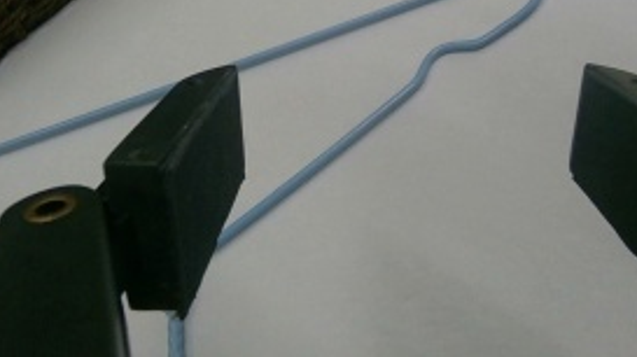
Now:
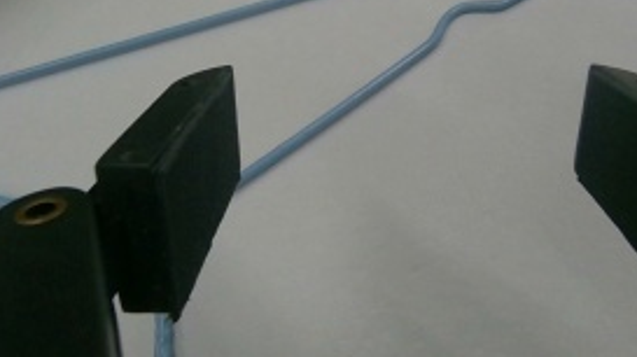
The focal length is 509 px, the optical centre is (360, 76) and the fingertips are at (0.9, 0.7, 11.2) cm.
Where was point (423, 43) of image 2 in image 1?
[408, 83]
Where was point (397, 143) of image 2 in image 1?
[389, 179]
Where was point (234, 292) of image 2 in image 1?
[241, 330]
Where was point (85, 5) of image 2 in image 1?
[98, 65]
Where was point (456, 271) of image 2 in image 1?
[447, 298]
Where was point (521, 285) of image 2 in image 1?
[509, 308]
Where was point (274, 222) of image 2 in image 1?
[276, 261]
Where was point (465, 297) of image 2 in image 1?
[456, 322]
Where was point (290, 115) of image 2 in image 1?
[288, 158]
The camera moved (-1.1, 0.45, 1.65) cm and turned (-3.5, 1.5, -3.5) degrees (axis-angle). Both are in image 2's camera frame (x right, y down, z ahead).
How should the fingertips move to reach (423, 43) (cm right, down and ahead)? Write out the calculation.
Same point in image 1: (408, 83)
Lens distortion: small
Corrected for the turn = (408, 83) rotated by (3.5, -1.5, 3.5) degrees = (395, 54)
Shift in x = 395 - 423 = -28 px
Pixels from centre = 395 - 360 = 35 px
Depth = (focal length * move right - pixels from centre * move ahead) / shift = (509 * (-1.1) - 35 * 1.65) / (-28) = (-559.9 - 57.75) / (-28) = -617.65 / (-28) = 22.1 cm
Right of the camera = (x - centre x) * depth / focal length = (423 - 360) * 22.1 / 509 = 2.7 cm
Down from the camera = (y - centre y) * depth / focal length = (43 - 76) * 22.1 / 509 = -1.4 cm
From the fingertips = (right, down, depth) - fingertips = (2.7, -1.4, 22.1) - (0.9, 0.7, 11.2) = (1.8, -2.1, 10.9) cm
If I closed now, would that point be between the fingertips? no
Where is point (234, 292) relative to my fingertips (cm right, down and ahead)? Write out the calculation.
Same point in image 1: (241, 330)
Lens distortion: small
Corrected for the turn = (241, 330) rotated by (3.5, -1.5, 3.5) degrees = (216, 286)
Shift in x = 216 - 234 = -18 px
Pixels from centre = 216 - 360 = -144 px
Depth = (focal length * move right - pixels from centre * move ahead) / shift = (509 * (-1.1) - (-144) * 1.65) / (-18) = (-559.9 - (-237.6)) / (-18) = -322.3 / (-18) = 17.9 cm
Right of the camera = (x - centre x) * depth / focal length = (234 - 360) * 17.9 / 509 = -4.4 cm
Down from the camera = (y - centre y) * depth / focal length = (292 - 76) * 17.9 / 509 = 7.6 cm
From the fingertips = (right, down, depth) - fingertips = (-4.4, 7.6, 17.9) - (0.9, 0.7, 11.2) = (-5.3, 6.9, 6.7) cm
If I closed now, would that point be between the fingertips? no
